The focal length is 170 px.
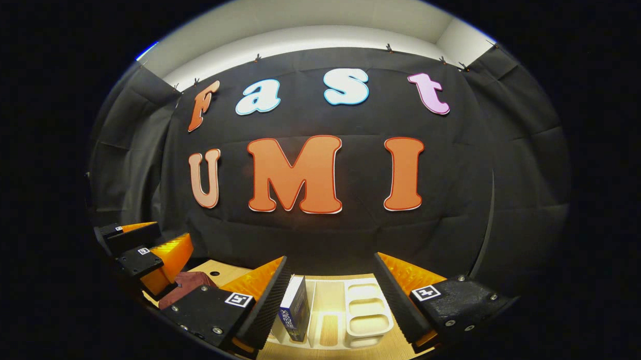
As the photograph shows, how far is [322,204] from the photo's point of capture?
0.551 metres

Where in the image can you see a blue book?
(294, 309)

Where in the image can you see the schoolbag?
[186,284]

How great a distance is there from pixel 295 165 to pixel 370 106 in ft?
1.230

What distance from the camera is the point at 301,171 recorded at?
0.552m

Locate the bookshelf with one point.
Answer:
(367,309)

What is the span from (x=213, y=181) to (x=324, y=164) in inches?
19.14

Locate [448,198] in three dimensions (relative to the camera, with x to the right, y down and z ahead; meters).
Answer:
(0.516, 0.078, 0.513)

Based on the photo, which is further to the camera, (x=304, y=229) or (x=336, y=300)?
(x=304, y=229)

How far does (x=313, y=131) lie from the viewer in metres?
0.561

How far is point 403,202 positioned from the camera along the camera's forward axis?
0.524 m

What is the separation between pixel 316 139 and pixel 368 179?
23.2 cm

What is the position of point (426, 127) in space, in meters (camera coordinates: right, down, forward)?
(0.413, -0.235, 0.519)

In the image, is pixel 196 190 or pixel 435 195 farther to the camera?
pixel 196 190

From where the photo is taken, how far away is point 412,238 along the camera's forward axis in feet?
1.802

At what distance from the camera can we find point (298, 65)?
611mm

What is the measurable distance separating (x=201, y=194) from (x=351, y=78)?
892 mm

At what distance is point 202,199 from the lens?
0.626m

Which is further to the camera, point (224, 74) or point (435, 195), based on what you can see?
point (224, 74)

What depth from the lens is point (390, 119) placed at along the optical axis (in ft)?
1.753
